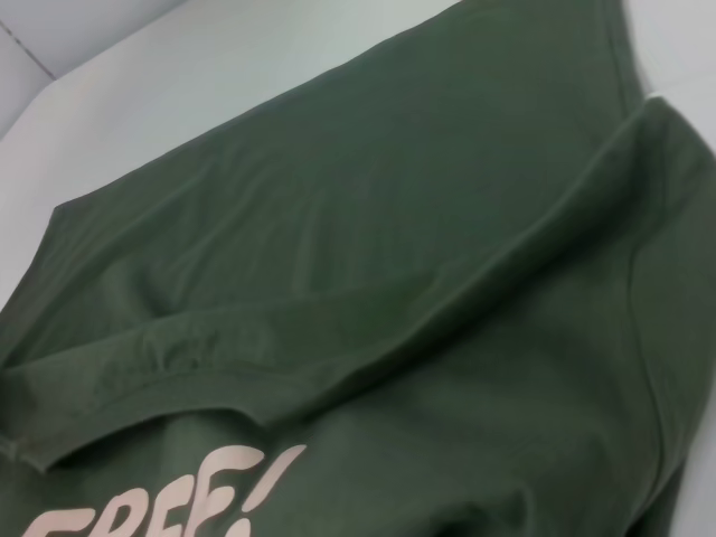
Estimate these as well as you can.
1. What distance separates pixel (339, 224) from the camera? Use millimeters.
389 millimeters.
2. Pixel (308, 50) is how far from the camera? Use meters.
0.607 meters.
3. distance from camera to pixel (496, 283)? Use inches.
11.2 inches.
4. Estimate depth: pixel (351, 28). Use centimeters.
58.6 centimeters.
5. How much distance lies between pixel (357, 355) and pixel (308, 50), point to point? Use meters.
0.385 meters.
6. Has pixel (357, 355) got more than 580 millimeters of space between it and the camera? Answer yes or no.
No.
